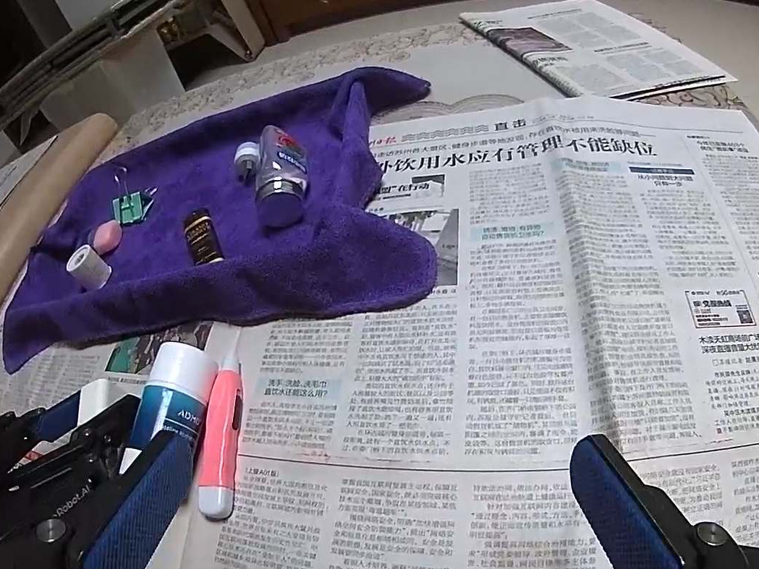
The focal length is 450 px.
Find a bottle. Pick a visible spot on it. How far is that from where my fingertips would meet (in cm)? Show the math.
Where the fingertips would meet: pixel (385, 431), depth ≈ 12.9 cm
Bottle: pixel (282, 172), depth ≈ 27.8 cm
Forward = object depth - fingertip depth = 27.8 - 12.9 = 14.9 cm
Right of the fingertips ≈ -6.6 cm
Down from the fingertips ≈ -12.6 cm
Straight-line distance = sqrt(forward^2 + right^2 + down^2) = sqrt(14.9^2 + (-6.6)^2 + (-12.6)^2) = 20.6 cm
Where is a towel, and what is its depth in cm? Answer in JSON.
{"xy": [346, 260], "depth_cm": 22.8}
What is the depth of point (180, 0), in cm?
125.4
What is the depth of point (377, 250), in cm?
23.2
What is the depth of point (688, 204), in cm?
21.9
